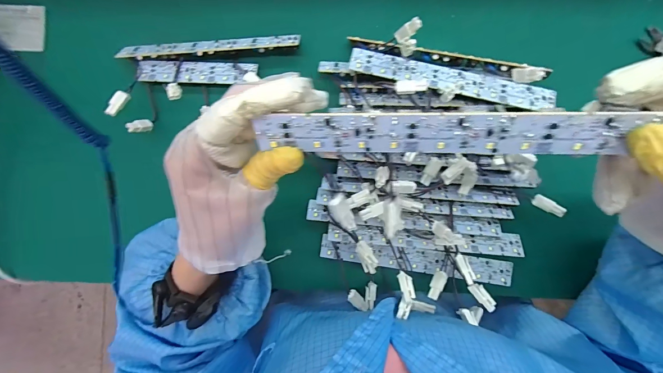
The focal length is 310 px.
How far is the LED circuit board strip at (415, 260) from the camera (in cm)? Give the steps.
Endpoints: (321, 245), (512, 275)
Physical size: about 19.9 cm
Size in the image = sqrt((512 - 321)^2 + (275 - 245)^2) = 193 px
Depth = focal length * physical size / size in the image = 310 * 19.9 / 193 = 32.0 cm
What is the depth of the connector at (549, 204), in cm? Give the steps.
Endpoints: (532, 197), (565, 214)
Physical size: about 3.3 cm
Size in the image = sqrt((565 - 532)^2 + (214 - 197)^2) = 37 px
Depth = focal length * physical size / size in the image = 310 * 3.3 / 37 = 27.6 cm
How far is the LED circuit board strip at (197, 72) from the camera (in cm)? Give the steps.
Endpoints: (137, 68), (258, 72)
Physical size: about 12.9 cm
Size in the image = sqrt((258 - 137)^2 + (72 - 68)^2) = 121 px
Depth = focal length * physical size / size in the image = 310 * 12.9 / 121 = 33.0 cm
